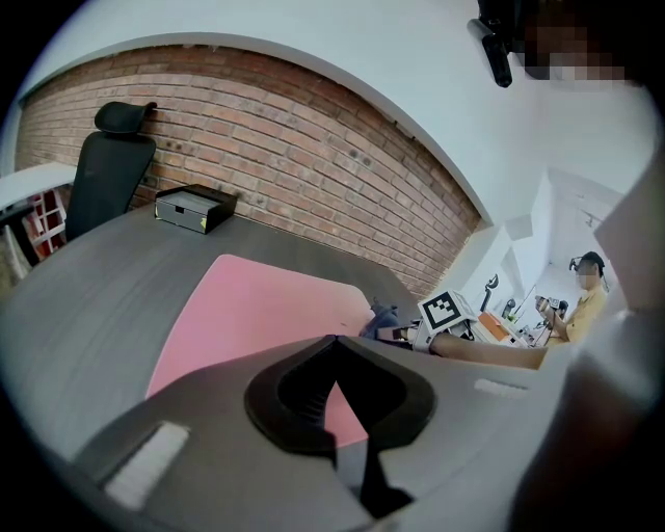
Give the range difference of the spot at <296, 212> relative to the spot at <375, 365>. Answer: 612 mm.
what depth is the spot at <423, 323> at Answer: 239 mm.
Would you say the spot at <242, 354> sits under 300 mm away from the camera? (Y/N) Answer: Y.
